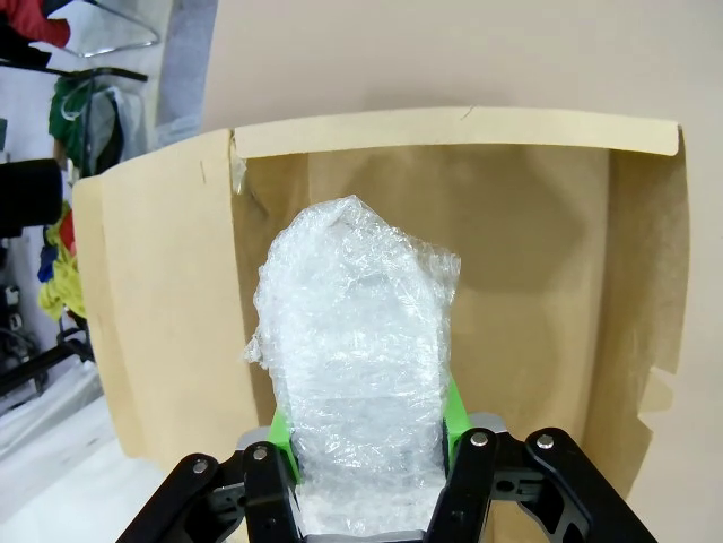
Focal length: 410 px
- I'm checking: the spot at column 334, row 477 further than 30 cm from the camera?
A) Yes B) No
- B
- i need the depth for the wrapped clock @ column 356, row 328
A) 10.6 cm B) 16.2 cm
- A
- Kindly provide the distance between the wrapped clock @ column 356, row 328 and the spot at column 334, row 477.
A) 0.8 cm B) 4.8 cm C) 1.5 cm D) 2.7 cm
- B
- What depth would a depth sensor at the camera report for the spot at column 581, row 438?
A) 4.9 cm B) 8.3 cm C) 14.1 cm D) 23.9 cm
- D
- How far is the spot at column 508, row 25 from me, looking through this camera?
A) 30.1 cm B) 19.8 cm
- B
